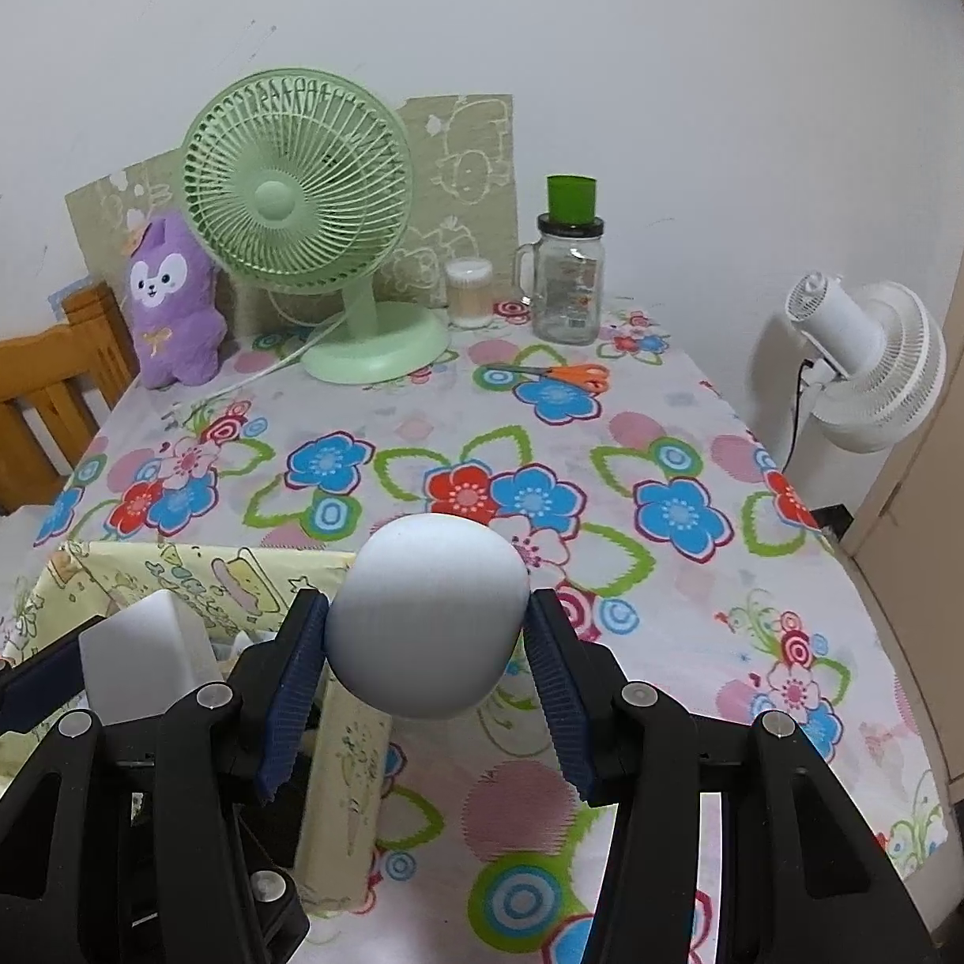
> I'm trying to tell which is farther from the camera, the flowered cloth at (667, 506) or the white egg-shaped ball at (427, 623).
The flowered cloth.
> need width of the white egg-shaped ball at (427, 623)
4.4 cm.
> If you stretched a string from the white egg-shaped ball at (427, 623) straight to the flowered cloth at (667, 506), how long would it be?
28.7 cm.
